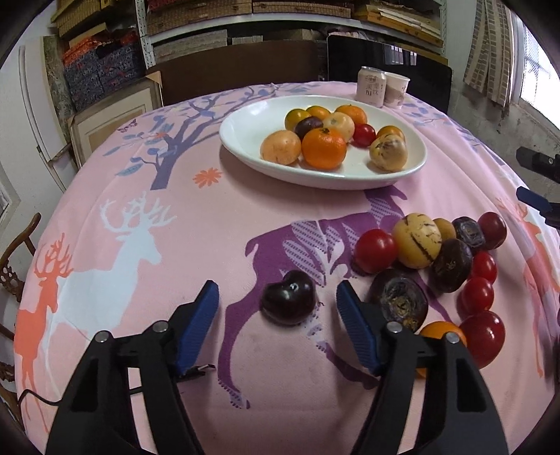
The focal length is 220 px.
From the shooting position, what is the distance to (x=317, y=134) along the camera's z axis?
18.5 centimetres

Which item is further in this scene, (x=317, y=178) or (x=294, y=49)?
(x=294, y=49)

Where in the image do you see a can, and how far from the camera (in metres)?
(370, 86), 0.350 metres

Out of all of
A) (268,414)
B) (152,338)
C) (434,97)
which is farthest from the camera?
(434,97)

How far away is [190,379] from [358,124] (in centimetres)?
30.0

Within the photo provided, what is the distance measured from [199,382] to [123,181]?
264 mm

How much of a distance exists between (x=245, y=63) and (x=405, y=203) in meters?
1.076

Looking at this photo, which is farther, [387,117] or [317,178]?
[387,117]

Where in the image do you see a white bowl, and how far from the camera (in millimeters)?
[245,140], 244 millimeters

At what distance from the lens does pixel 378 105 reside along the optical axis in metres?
0.382

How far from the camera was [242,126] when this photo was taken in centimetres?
25.7

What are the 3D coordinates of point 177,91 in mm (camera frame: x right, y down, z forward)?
(-499, -704, 840)

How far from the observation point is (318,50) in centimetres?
82.8

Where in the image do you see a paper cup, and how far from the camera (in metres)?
(396, 90), 0.356 metres

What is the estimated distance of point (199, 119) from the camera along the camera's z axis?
1.122ft

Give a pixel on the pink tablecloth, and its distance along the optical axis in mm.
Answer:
(196, 245), 165 mm

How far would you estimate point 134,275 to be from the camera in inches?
5.70

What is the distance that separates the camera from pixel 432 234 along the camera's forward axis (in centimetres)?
11.9

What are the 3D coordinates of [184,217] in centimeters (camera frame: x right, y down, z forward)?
(-8.4, -1.2, 18.6)

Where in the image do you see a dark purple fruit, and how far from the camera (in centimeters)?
(289,298), 11.3 centimeters

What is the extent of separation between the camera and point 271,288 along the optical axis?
0.386ft

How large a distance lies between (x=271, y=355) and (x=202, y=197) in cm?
15.5
